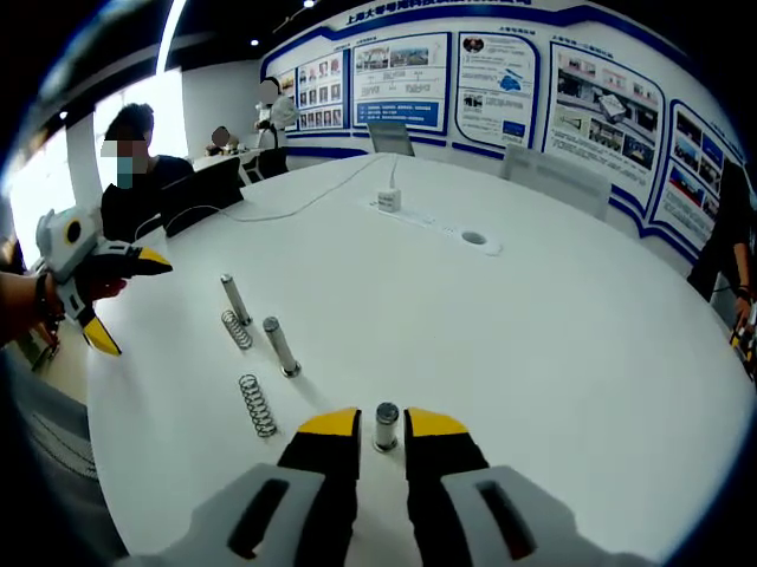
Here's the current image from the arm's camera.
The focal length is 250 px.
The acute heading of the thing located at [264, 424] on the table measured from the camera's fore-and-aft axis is 35°.
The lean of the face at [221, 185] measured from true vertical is 17°.
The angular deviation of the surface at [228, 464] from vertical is 90°.
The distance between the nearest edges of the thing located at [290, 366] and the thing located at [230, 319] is 4.9 cm.
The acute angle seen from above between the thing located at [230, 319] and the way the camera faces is 50°.
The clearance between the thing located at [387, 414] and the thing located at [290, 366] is 8.3 cm.
